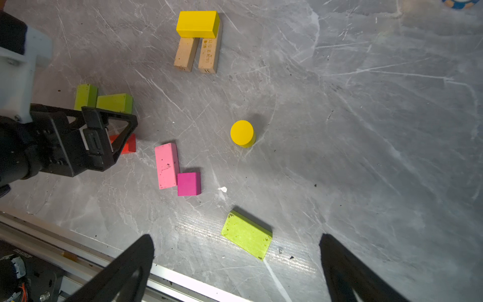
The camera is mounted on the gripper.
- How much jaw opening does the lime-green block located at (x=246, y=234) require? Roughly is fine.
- The true width of the lime-green block located at (x=246, y=234) is 34 millimetres.
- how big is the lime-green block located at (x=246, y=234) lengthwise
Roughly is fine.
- The overall length of the lime-green block located at (x=246, y=234) works out to 60 millimetres.
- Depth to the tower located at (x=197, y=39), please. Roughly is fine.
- The z-distance from the camera to the tower located at (x=197, y=39) is 272 millimetres.
